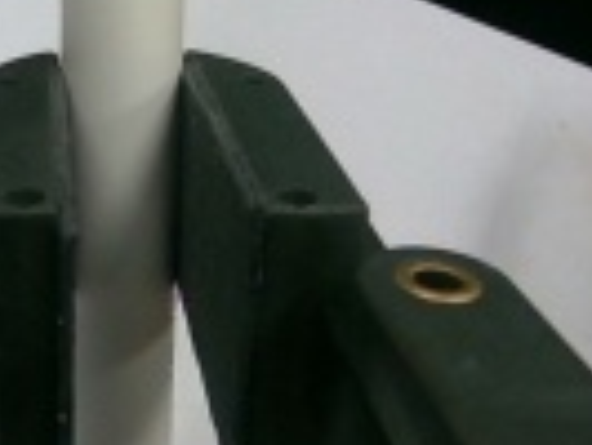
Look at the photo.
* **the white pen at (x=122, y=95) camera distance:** 9.3 cm
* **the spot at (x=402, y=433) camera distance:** 7.1 cm
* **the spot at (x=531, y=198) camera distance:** 39.2 cm
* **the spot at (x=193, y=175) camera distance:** 9.5 cm
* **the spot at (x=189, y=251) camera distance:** 9.8 cm
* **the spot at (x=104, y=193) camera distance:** 9.5 cm
